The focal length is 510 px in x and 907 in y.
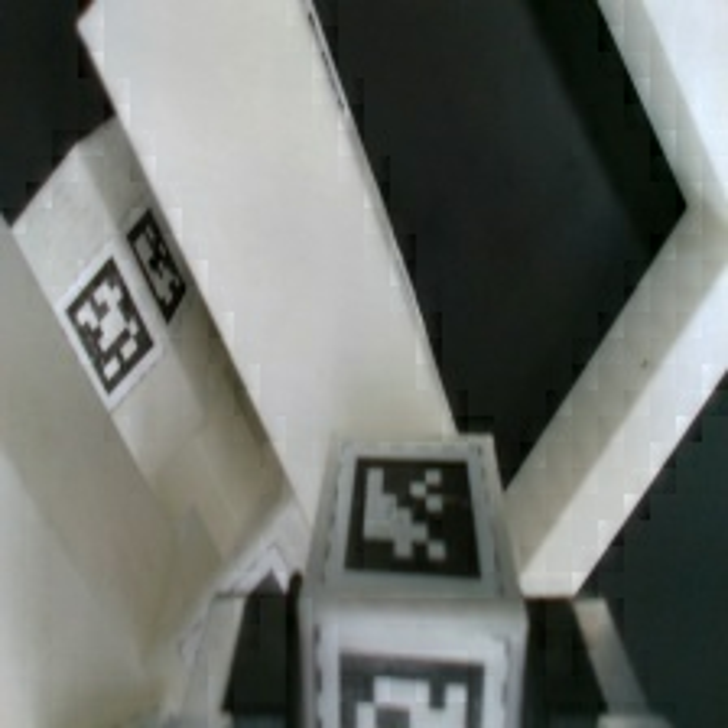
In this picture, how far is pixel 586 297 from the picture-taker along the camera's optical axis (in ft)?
0.691

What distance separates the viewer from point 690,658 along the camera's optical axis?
0.255 m

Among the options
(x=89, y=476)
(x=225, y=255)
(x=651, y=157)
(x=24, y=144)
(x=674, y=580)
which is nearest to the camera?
(x=225, y=255)

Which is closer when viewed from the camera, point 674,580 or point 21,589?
point 21,589

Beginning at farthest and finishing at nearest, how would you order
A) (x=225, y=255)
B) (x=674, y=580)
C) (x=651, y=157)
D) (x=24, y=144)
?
(x=674, y=580) > (x=651, y=157) > (x=24, y=144) > (x=225, y=255)

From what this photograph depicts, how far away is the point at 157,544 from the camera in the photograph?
125 mm

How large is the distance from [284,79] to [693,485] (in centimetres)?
22.8

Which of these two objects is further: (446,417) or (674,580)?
(674,580)

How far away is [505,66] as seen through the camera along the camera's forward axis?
0.189 metres

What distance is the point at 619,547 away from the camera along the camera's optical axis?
237mm

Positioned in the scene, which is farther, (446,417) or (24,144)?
(24,144)

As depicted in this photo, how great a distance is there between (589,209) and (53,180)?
0.187 meters

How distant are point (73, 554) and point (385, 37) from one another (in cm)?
13.6

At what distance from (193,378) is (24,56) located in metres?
0.086

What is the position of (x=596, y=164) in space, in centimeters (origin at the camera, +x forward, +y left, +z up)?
(20.0, -8.8, 4.2)

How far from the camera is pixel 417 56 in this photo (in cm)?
18.6

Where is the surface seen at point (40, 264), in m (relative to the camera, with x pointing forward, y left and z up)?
(0.154, 0.098, 0.016)

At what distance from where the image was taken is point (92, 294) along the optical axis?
157 mm

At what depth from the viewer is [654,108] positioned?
0.621 feet

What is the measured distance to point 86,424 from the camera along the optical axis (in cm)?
11.5

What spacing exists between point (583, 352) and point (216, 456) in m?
0.149

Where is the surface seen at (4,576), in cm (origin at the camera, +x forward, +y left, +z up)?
(9.8, 7.0, -2.4)
